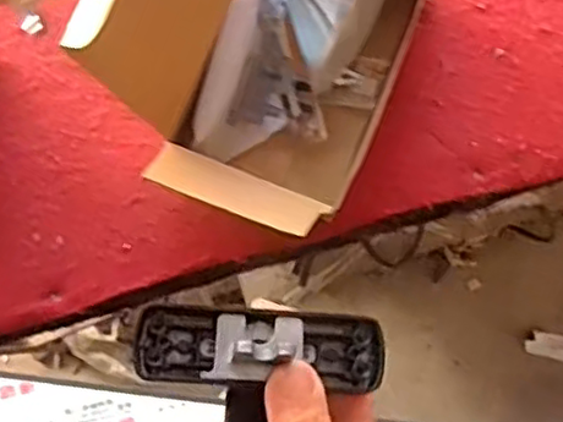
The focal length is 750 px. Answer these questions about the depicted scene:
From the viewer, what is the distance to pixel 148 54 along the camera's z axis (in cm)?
40.6

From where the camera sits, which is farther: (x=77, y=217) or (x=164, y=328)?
(x=77, y=217)

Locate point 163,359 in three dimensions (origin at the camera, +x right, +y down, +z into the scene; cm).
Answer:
(-4.8, 6.0, 30.7)

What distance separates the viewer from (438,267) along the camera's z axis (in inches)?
51.68

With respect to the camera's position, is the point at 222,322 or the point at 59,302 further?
the point at 59,302

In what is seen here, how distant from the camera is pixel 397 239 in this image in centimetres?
110.5

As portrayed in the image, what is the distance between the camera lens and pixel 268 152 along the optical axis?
0.500 m

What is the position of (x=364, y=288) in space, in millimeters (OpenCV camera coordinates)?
(140, 131, 1296)

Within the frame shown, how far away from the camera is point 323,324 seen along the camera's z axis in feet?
1.053

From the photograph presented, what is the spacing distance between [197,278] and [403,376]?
85.5 centimetres

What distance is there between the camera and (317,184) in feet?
1.651

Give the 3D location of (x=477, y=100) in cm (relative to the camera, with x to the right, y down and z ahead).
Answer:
(13.6, -7.6, 52.4)

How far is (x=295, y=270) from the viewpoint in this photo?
1078mm

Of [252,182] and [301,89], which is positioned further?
[301,89]

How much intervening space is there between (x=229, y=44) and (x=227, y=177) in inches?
3.81

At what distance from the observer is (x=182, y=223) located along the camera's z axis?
495 millimetres

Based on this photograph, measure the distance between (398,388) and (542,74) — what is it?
2.752 feet

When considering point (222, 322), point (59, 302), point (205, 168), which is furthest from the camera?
point (59, 302)

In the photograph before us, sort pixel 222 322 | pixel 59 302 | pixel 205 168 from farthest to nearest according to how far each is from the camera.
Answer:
1. pixel 59 302
2. pixel 205 168
3. pixel 222 322

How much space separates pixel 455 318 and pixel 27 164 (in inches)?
37.51

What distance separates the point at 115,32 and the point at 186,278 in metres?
0.184

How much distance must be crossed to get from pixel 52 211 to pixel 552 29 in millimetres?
369

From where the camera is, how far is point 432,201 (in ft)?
1.674
